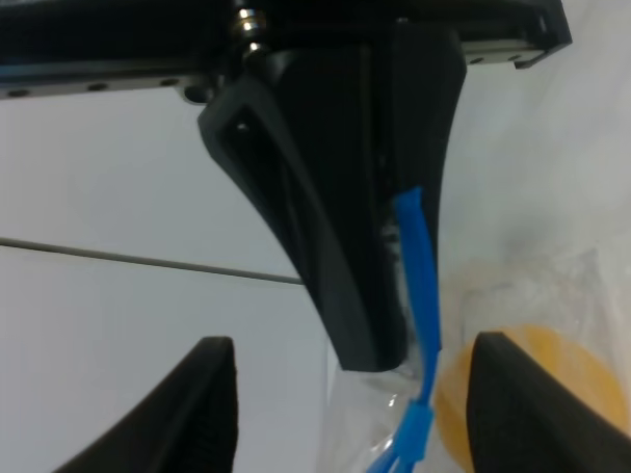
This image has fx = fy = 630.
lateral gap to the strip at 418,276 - right 0.012 m
